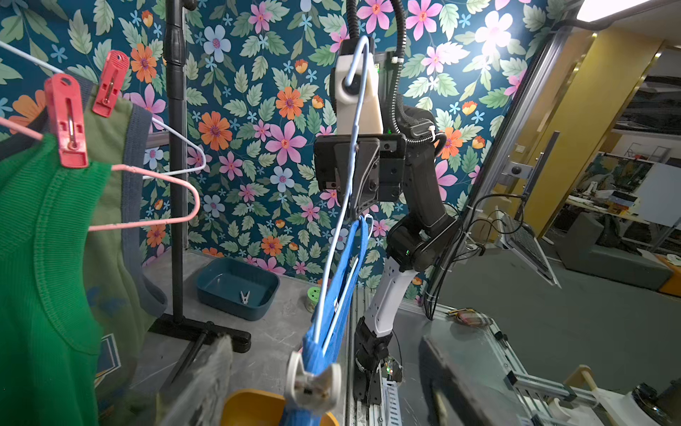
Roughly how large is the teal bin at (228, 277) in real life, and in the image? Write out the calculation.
Physical span ≈ 25.0 cm
Edge pixels: (200, 273), (272, 301)
Span in the image = √((272 − 200)² + (301 − 273)²) = 77 px
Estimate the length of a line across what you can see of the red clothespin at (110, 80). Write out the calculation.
Physical span ≈ 5.8 cm
Edge pixels: (100, 115), (120, 52)
Span in the image = √((120 − 100)² + (115 − 52)²) = 66 px
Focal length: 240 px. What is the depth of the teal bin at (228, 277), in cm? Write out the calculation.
Distance from the camera = focal length × physical span ÷ span in the image = 240 × 25.0 ÷ 77 = 77.9 cm
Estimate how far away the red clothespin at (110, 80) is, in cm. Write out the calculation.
Distance from the camera = focal length × physical span ÷ span in the image = 240 × 5.8 ÷ 66 = 21.1 cm
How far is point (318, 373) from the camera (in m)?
0.077
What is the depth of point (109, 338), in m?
0.302
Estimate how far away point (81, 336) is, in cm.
21.6
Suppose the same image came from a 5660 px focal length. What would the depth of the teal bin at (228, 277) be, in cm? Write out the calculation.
Distance from the camera = focal length × physical span ÷ span in the image = 5660 × 25.0 ÷ 77 = 1837.7 cm
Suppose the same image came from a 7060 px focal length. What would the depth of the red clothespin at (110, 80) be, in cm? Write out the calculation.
Distance from the camera = focal length × physical span ÷ span in the image = 7060 × 5.8 ÷ 66 = 620.4 cm
